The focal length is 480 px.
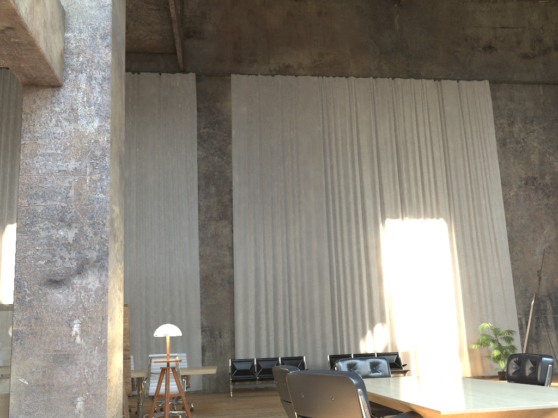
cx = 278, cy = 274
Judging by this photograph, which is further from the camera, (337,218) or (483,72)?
(483,72)

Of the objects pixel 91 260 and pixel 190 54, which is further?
pixel 190 54

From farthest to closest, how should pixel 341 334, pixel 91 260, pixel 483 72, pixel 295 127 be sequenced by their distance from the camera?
pixel 483 72, pixel 295 127, pixel 341 334, pixel 91 260

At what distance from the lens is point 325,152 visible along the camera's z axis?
13.3 meters

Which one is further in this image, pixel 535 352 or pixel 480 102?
pixel 480 102

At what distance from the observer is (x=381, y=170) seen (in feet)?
44.0

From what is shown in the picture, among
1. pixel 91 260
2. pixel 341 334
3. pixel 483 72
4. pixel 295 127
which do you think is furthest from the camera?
pixel 483 72

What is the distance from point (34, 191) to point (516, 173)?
13.8 meters

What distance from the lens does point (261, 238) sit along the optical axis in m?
12.8

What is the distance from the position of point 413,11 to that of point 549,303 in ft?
31.5

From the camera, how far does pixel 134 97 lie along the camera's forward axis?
42.7 feet

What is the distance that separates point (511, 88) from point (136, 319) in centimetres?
1286

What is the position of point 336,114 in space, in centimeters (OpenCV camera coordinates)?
(163, -451, 1354)

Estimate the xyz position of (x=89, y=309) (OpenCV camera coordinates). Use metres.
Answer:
(-1.52, 0.29, 3.83)

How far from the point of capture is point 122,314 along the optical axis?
4416 mm

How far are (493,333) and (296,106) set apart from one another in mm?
8309

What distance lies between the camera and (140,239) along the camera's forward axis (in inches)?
487

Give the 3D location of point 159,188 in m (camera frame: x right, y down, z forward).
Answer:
(-3.15, -2.27, 12.65)

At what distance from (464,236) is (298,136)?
541 cm

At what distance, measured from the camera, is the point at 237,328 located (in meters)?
12.3

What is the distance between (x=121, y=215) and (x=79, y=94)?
1.09 metres

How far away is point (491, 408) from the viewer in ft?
7.35

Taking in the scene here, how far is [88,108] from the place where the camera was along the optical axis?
4089 mm
